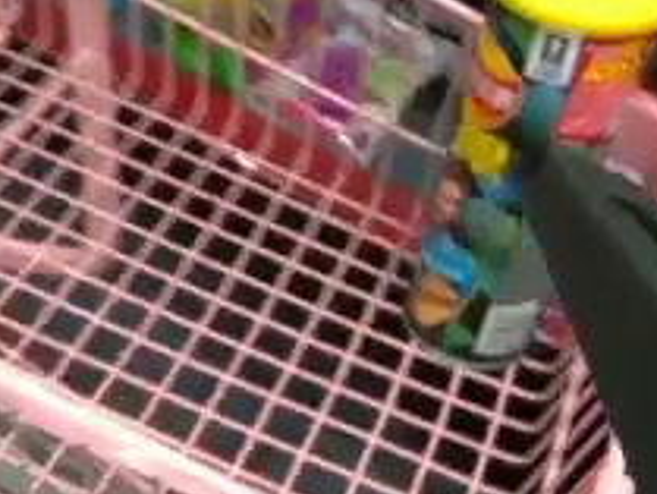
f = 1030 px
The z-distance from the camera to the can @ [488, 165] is 18.1in.
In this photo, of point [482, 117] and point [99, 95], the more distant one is point [99, 95].
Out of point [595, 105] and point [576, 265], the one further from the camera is point [595, 105].
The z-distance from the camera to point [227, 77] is 30.6in.
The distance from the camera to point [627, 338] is 4.5in.
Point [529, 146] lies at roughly 17.5in from the camera.
